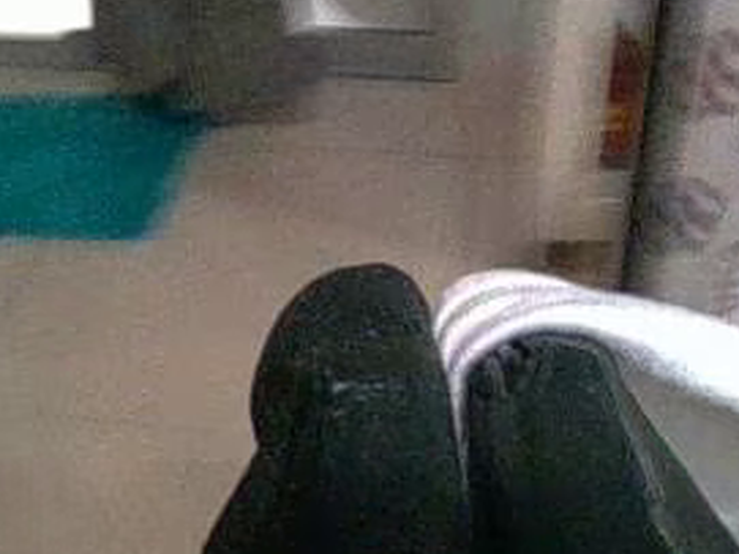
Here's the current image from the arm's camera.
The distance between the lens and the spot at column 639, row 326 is 9.3 cm.
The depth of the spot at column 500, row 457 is 7.4 cm.
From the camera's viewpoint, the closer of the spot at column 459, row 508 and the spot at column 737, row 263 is the spot at column 459, row 508.
